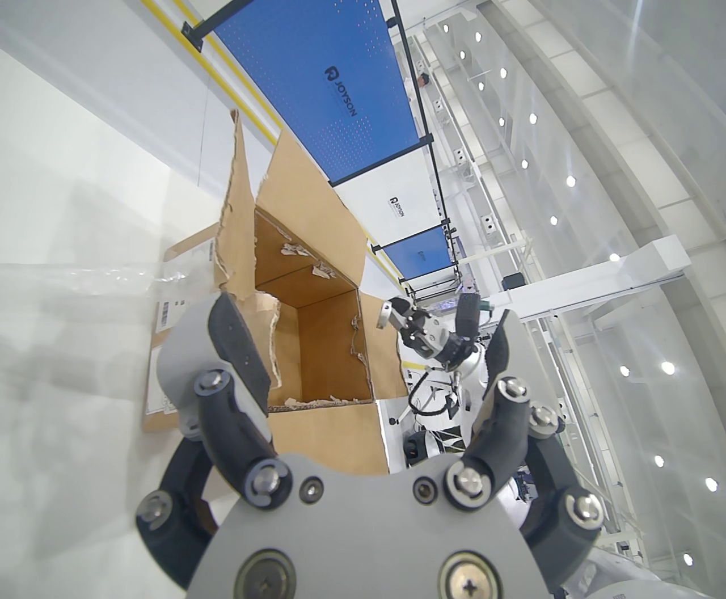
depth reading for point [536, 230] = 7.27 meters
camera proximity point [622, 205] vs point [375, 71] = Point [375, 71]
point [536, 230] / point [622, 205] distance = 1.92 meters
